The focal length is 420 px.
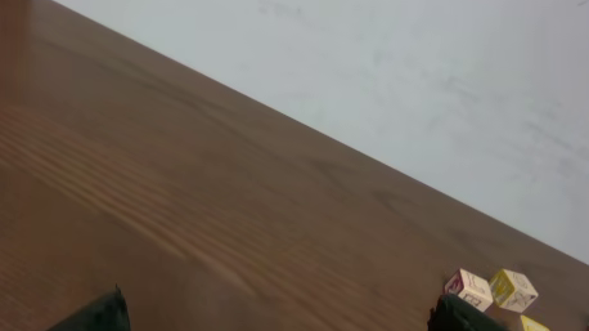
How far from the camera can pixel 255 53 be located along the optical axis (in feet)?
1.98

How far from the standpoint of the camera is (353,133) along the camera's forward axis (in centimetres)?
62.1

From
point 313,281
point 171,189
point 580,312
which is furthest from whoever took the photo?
point 580,312

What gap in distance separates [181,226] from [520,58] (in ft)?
1.50

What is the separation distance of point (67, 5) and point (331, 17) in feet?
1.37

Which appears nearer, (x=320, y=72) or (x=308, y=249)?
(x=308, y=249)

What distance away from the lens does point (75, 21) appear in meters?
0.62

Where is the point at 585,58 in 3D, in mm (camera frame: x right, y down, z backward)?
(354, -130, -516)

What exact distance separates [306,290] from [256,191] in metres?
0.13

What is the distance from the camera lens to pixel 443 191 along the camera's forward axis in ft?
2.06

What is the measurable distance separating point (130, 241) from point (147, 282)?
4.1cm

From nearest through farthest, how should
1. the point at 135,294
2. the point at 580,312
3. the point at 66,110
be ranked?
the point at 135,294 < the point at 66,110 < the point at 580,312

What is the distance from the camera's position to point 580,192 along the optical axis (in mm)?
583

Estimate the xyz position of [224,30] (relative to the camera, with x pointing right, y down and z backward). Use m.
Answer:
(-0.102, -0.195, -0.600)

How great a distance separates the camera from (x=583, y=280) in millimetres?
569

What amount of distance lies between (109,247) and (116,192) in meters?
0.07

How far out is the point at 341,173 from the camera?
0.55 metres

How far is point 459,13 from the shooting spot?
1.723 ft

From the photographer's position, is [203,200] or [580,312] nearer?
[203,200]

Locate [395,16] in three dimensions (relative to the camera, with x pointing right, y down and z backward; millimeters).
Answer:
(129, -192, -542)

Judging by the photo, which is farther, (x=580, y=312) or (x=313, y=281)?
(x=580, y=312)

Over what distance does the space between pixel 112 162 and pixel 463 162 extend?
465 millimetres

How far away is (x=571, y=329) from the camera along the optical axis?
457 millimetres
